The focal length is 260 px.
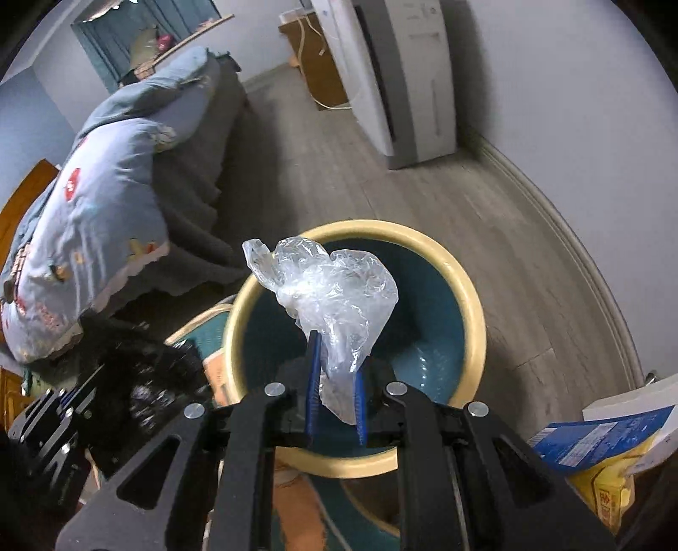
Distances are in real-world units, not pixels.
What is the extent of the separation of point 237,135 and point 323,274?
1480mm

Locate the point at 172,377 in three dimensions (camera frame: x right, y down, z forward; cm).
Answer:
(-10.0, 6.1, 12.8)

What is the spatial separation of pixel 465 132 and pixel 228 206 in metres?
0.846

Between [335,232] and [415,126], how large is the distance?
51.1 centimetres

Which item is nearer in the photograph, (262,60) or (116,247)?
(116,247)

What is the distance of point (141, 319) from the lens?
2.403 ft

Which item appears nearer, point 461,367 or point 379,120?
point 461,367

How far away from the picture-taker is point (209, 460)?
0.056m

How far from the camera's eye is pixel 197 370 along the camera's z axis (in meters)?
0.145

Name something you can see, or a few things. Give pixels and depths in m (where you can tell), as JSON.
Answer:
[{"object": "blue box", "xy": [602, 437]}, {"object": "bin", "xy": [475, 305], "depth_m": 0.204}, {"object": "clear plastic bag", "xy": [335, 293]}, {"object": "wood floor", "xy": [487, 204], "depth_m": 0.560}]

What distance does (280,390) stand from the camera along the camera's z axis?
0.077 m

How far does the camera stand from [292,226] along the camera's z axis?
710mm

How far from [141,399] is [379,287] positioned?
14.6 cm

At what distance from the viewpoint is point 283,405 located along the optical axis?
0.246ft

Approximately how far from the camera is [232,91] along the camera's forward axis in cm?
115.9

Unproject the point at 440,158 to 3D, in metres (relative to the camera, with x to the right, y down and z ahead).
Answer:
(0.318, -0.364, 0.689)

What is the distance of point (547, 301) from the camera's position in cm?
40.4

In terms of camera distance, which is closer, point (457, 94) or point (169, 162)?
point (169, 162)
